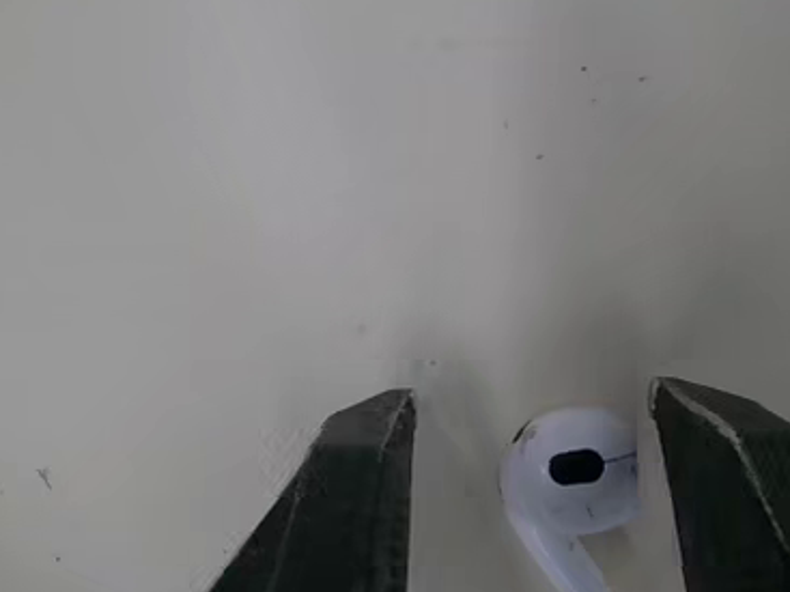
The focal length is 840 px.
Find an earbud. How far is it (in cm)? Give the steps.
Location: (569, 470)
Opposite edges: (509, 516), (633, 516)
Size in the image = 633 - 509 = 124 px
Real size ~ 1.6 cm
Depth = focal length * real size / size in the image = 840 * 1.6 / 124 = 10.8 cm
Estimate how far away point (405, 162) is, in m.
0.104
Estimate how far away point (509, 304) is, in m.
0.107
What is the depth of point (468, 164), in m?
0.103
